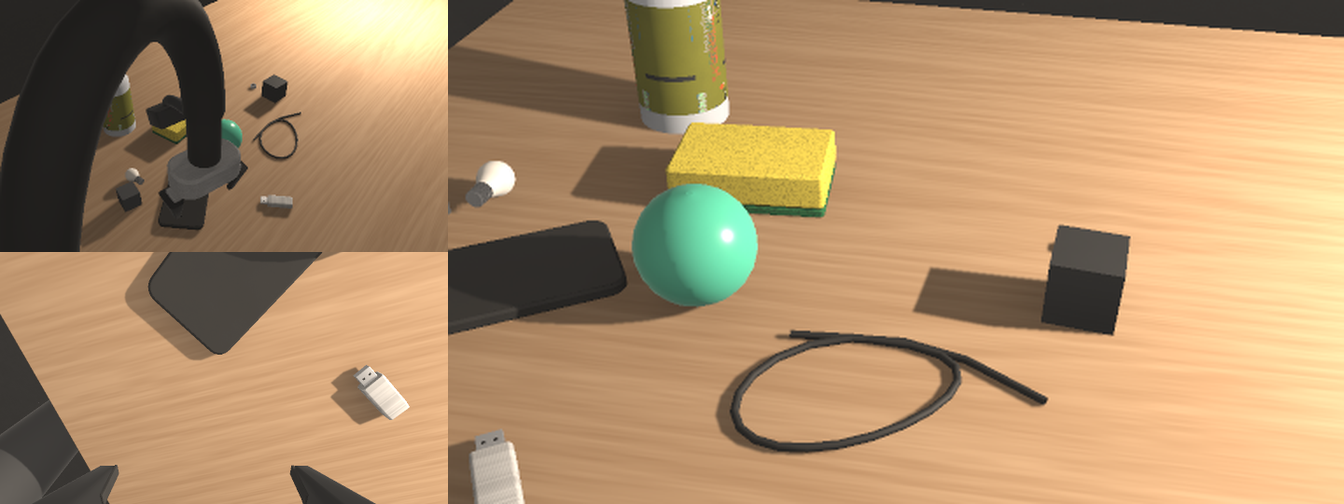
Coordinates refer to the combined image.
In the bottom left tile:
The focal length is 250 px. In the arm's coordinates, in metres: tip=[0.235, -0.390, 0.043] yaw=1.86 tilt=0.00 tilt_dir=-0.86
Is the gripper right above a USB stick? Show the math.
USB stick: pixel (381, 392)
Going straight down, the gripper lands at: (205, 387)
Offset right in the picture ≈ 0.137 m
Offset up in the picture ≈ -0.001 m
Picture right, in the arm's axes = (cos(yaw), sin(yaw)) = (cos(1.86), sin(1.86)) = (-0.285, 0.958)
Picture up, in the arm's axes = (-sin(yaw), cos(yaw)) = (-0.958, -0.285)
Move = offset right × picture right + offset up × picture up = 0.137 × (-0.285, 0.958) + (-0.001) × (-0.958, -0.285) = (-0.038, 0.132) m
New position = tip + move = (0.235, -0.390) + (-0.038, 0.132) = (0.197, -0.258) m
Distance to move = √((-0.038)² + 0.132²) = 0.137 m
Lined up (within 0.02 m)? 0.137 ≥ 0.02, so no
